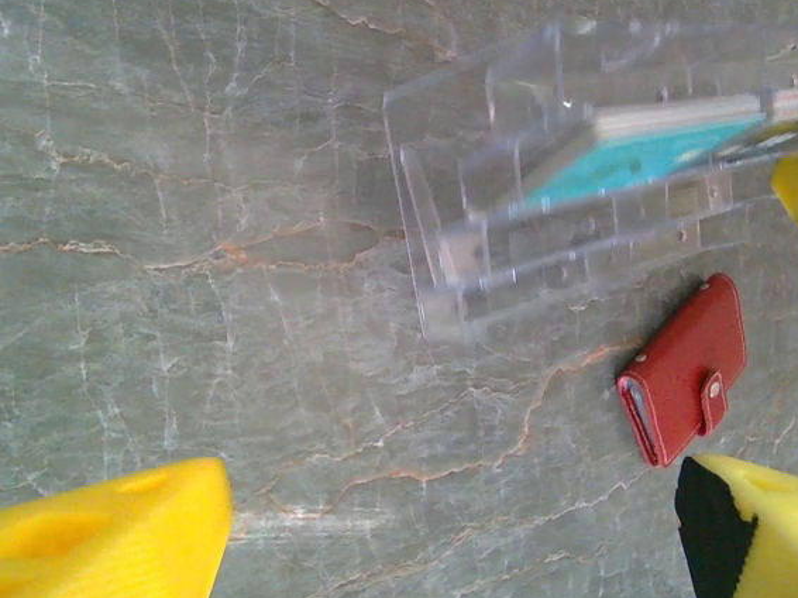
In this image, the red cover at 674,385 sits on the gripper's right.
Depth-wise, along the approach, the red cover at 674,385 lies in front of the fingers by 7.6 inches.
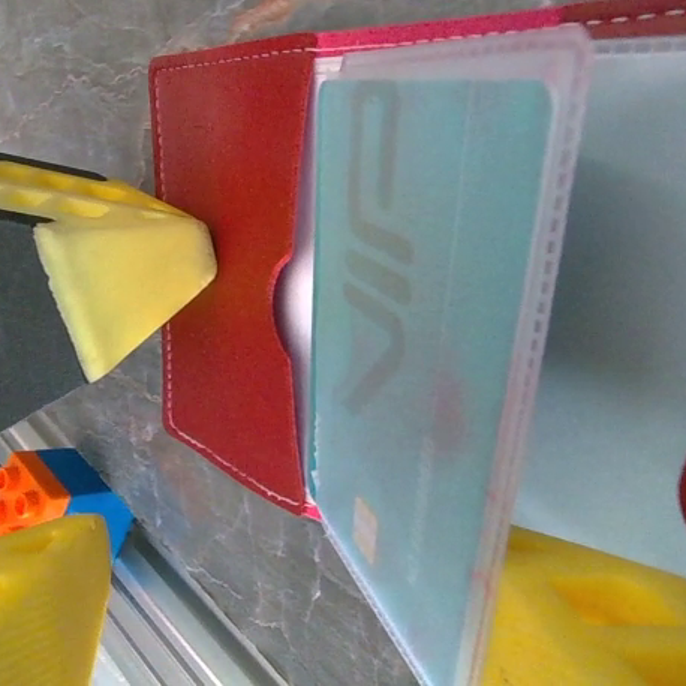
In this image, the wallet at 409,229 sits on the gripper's right.
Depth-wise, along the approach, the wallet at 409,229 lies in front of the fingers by 0.4 inches.
